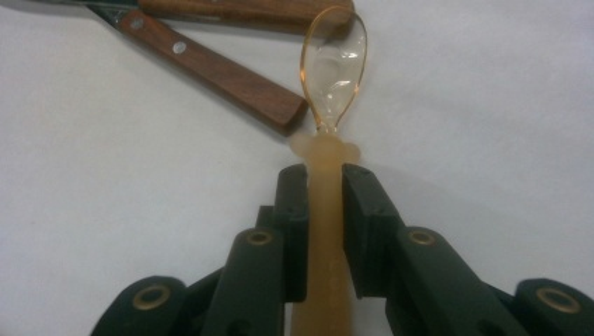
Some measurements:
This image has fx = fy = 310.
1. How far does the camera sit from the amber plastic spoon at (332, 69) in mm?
Looks like 111mm.
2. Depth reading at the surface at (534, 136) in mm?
113mm from the camera.
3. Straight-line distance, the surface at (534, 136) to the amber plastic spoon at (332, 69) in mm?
approx 80mm
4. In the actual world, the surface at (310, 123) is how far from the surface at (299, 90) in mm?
The distance is about 16mm.
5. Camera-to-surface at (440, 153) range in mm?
Estimated at 115mm.
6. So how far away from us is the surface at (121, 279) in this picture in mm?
Around 114mm.
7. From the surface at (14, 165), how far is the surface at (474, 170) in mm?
About 191mm, straight-line.
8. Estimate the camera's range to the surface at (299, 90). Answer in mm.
The surface at (299, 90) sits about 116mm away.
